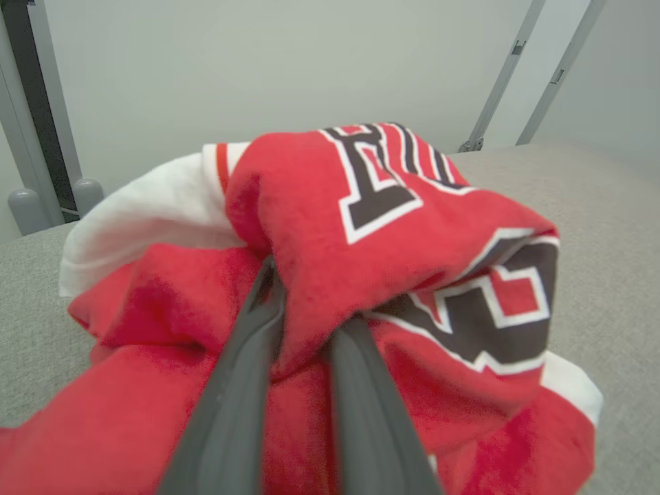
**Question:** From the surface at x=102, y=265, how far is the surface at x=12, y=236?
**Answer:** 501 millimetres

**Question:** What's the 3D distance the surface at x=629, y=29 to the surface at x=425, y=155?
**Answer:** 985 millimetres

**Question:** Order the surface at x=629, y=29 and the surface at x=16, y=37 by distance to the camera: which is closest?
**Answer:** the surface at x=16, y=37

